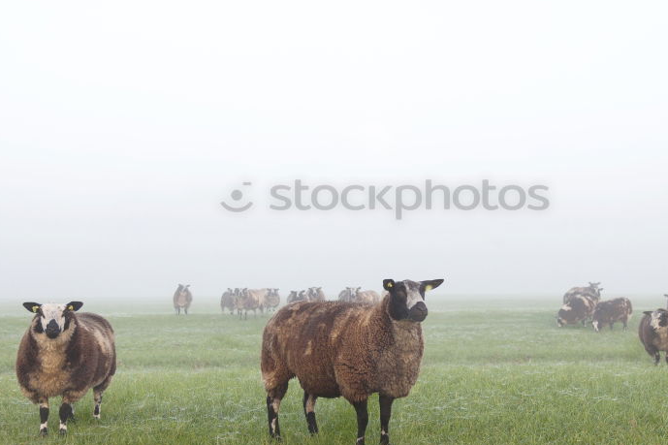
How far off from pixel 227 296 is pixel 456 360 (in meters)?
31.6

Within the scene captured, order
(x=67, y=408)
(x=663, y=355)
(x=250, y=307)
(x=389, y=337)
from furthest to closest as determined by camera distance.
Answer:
1. (x=250, y=307)
2. (x=663, y=355)
3. (x=67, y=408)
4. (x=389, y=337)

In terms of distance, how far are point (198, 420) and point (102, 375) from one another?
2.14 m

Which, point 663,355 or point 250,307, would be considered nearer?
point 663,355

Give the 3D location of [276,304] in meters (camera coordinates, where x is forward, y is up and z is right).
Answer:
(52.44, -8.17, -5.43)

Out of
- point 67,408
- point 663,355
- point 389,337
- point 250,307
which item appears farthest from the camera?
point 250,307

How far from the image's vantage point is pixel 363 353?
8026mm

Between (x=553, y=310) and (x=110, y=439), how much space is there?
169 ft

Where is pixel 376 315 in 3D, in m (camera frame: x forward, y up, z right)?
(8.20, -1.47, 0.69)

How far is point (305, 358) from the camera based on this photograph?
28.9 ft

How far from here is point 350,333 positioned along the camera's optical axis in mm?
8383

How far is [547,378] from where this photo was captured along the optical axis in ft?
46.8

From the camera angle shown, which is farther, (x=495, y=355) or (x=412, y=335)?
(x=495, y=355)

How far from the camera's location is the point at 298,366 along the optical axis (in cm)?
897

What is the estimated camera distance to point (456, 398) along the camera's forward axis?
11793mm

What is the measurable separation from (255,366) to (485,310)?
117 feet

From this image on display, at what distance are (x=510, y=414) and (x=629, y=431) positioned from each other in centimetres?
217

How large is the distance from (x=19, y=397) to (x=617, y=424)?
44.7ft

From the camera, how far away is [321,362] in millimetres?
8624

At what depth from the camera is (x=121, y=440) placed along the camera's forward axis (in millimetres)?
8827

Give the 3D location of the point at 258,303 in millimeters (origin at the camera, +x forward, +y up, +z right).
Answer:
(49764, -7630, -6834)

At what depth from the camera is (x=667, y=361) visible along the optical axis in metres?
19.4

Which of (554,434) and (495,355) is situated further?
(495,355)
